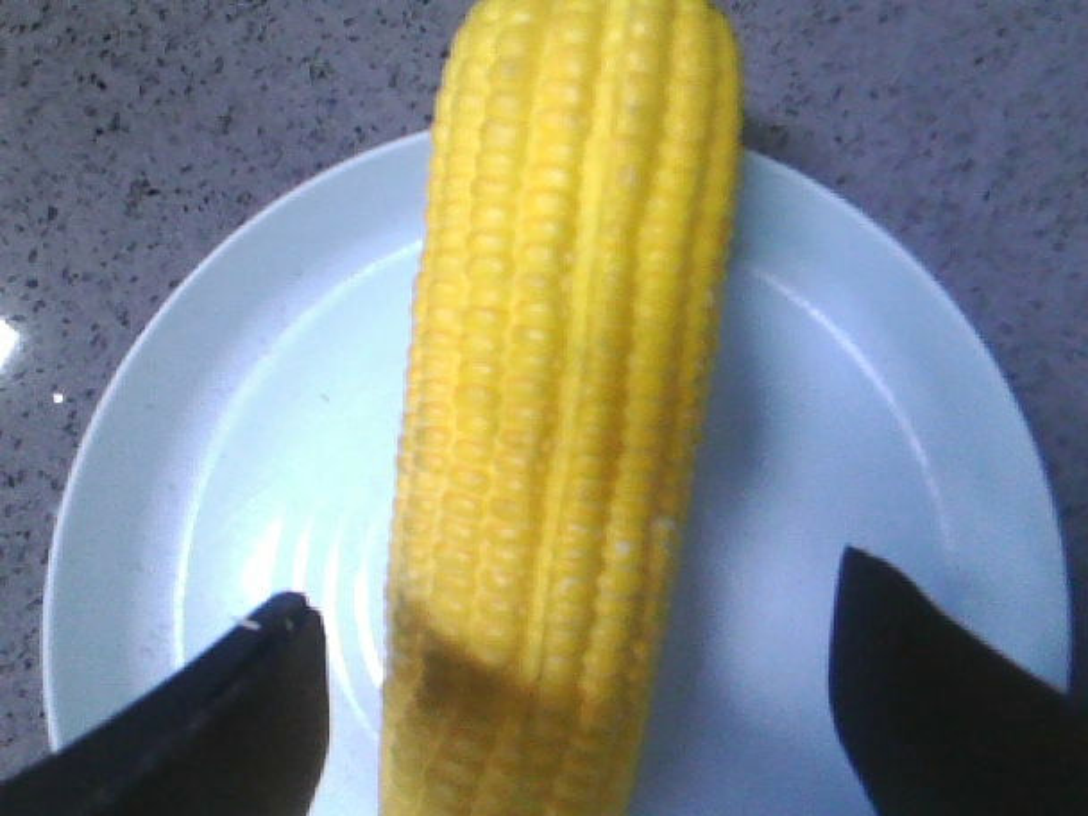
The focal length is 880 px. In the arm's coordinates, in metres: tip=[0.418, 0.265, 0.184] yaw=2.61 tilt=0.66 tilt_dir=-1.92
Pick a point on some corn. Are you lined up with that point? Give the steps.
Corn: pixel (586, 126)
Going straight down, the gripper lands at: (603, 652)
Gap right in the image ≈ 0.002 m
Gap up in the image ≈ 0.073 m
Image right, in the arm's axes = (cos(yaw), sin(yaw)) = (cos(2.61), sin(2.61)) = (-0.862, 0.507)
Image up, in the arm's axes = (-sin(yaw), cos(yaw)) = (-0.507, -0.862)
Move = gap right * image right + gap up * image up = 0.002 * (-0.862, 0.507) + 0.073 * (-0.507, -0.862) = (-0.039, -0.062) m
Target = tip + move = (0.418, 0.265) + (-0.039, -0.062) = (0.379, 0.203) m
Distance to move = sqrt((-0.039)^2 + (-0.062)^2) = 0.073 m
Lined up (within 0.02 m)? 0.073 >= 0.02, so no
